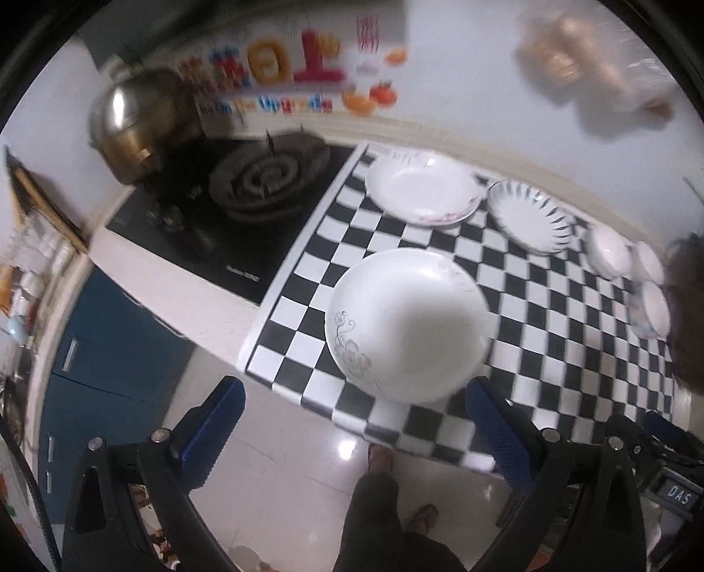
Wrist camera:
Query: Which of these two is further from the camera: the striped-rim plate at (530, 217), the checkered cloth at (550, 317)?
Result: striped-rim plate
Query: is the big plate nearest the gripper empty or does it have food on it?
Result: it's empty
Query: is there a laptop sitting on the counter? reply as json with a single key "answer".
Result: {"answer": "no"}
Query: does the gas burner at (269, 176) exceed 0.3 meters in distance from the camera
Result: Yes.
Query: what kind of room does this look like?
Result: it looks like a kitchen with a stove and a counter.
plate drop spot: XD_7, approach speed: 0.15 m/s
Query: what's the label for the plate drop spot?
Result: the plate drop spot is labelled XD_7.
